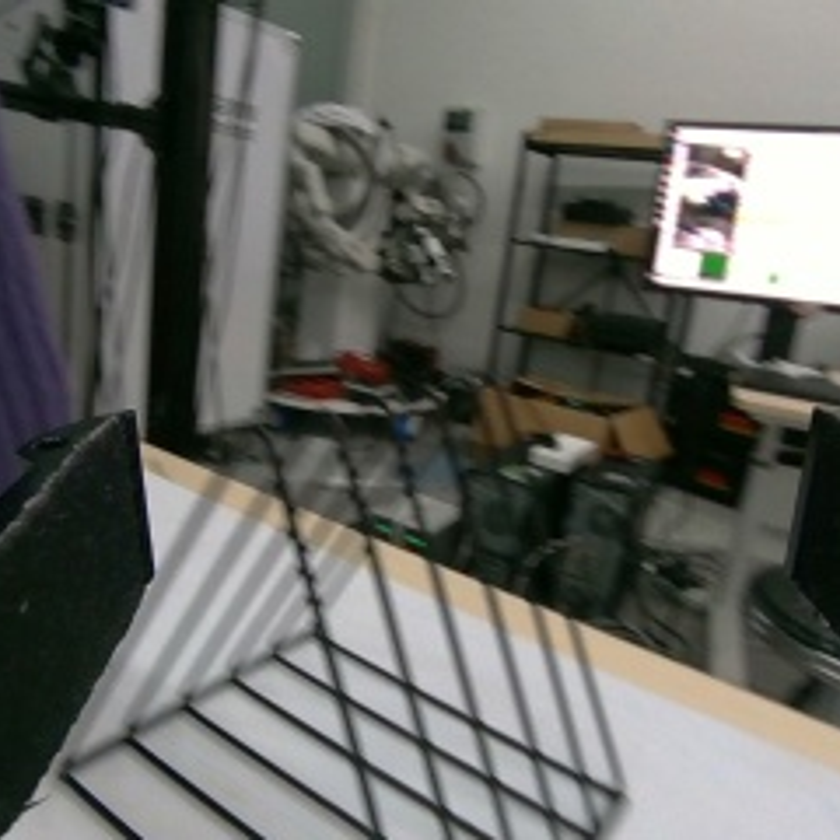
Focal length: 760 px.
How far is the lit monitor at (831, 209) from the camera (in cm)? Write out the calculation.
Real size: about 34.1 cm
Endpoints: (823, 302), (839, 127)
Size in the image = sqrt((839 - 823)^2 + (302 - 127)^2) = 176 px
Depth = focal length * real size / size in the image = 760 * 34.1 / 176 = 147.2 cm
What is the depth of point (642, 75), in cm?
297.1
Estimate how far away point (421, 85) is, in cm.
349.6
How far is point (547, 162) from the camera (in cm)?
328.6
